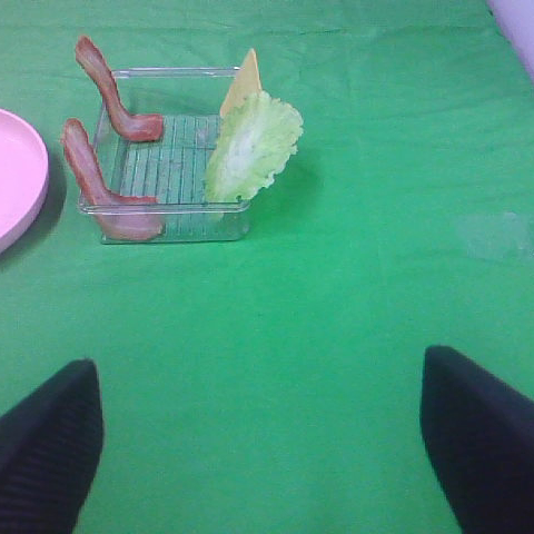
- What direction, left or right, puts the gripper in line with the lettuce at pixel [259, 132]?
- Right
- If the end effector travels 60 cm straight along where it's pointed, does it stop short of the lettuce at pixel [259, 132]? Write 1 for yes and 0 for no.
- 0
